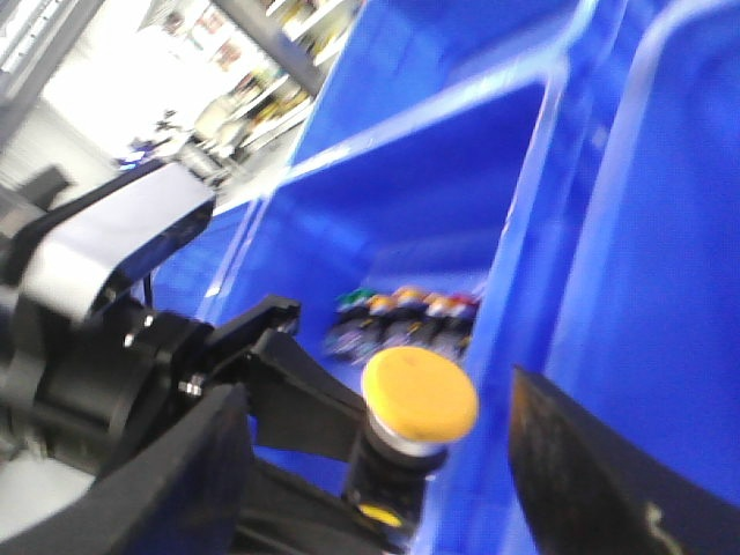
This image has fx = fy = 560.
Which of the point at (412, 212) or the point at (627, 411) is the shorter distance from the camera?
Answer: The point at (627, 411)
Depth reading at the point at (568, 177)?
Answer: 284 millimetres
Depth reading at the point at (49, 468)?
Answer: 179 millimetres
